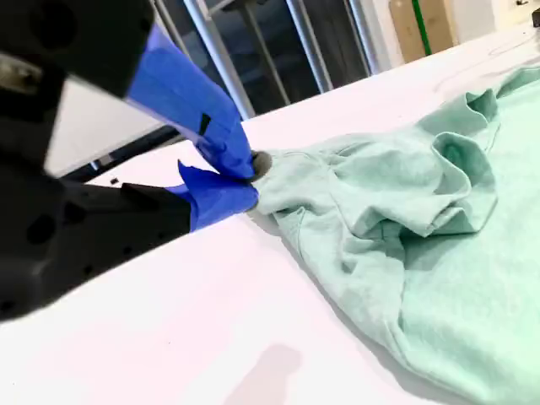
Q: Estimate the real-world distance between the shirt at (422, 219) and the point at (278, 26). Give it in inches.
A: Estimated: 85.0 in.
